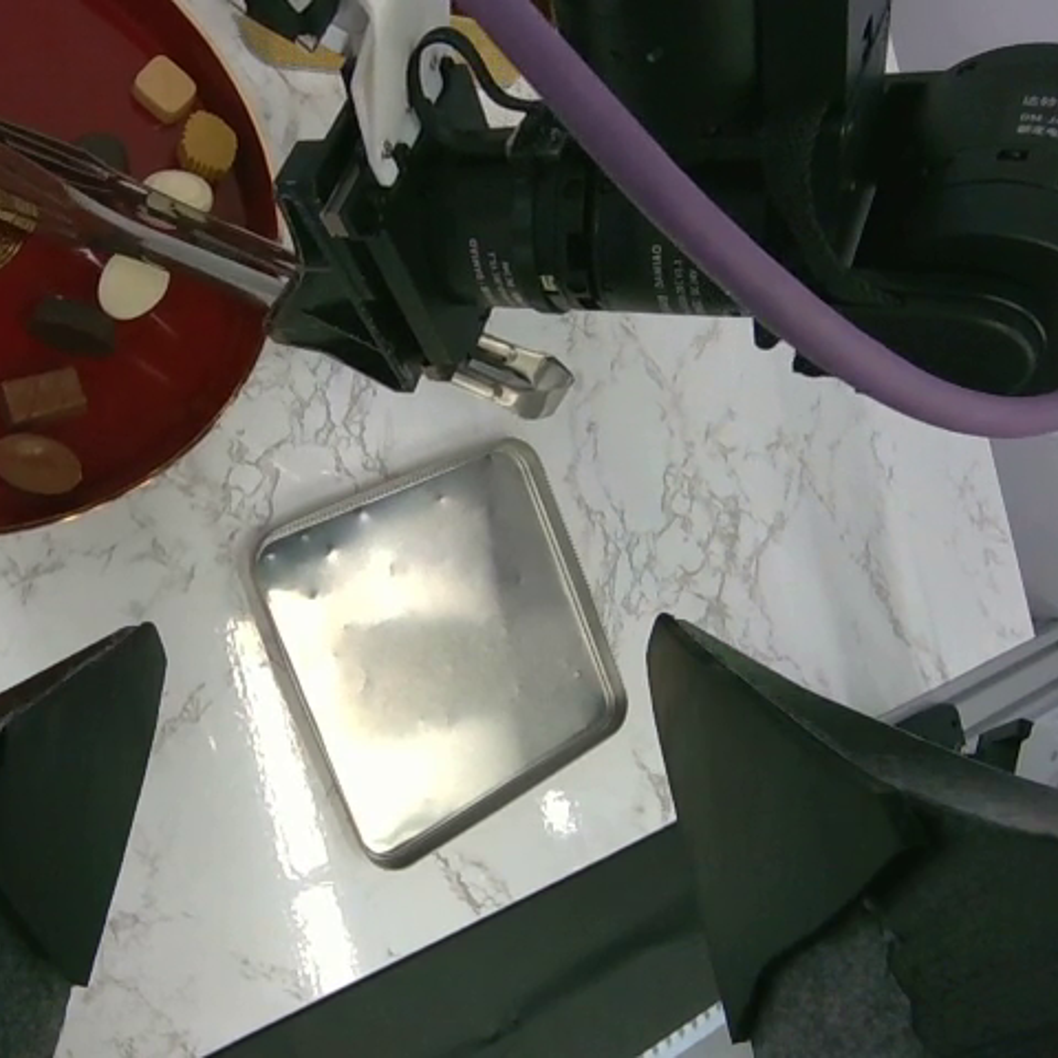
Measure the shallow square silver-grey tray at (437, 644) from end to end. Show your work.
Actual span ≈ 18.7 cm
Endpoints: (377, 489), (505, 804)
Span in the image = √((505 - 377)² + (804 - 489)²) = 340 px
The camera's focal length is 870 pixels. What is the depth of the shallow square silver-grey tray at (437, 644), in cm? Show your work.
Distance from the camera = focal length · actual span / span in the image = 870 · 18.7 / 340 = 47.9 cm
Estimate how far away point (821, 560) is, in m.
0.622
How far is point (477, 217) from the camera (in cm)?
26.3
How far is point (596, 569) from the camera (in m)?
0.528
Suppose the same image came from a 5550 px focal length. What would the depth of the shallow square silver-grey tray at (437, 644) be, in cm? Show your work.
Distance from the camera = focal length · actual span / span in the image = 5550 · 18.7 / 340 = 305.2 cm
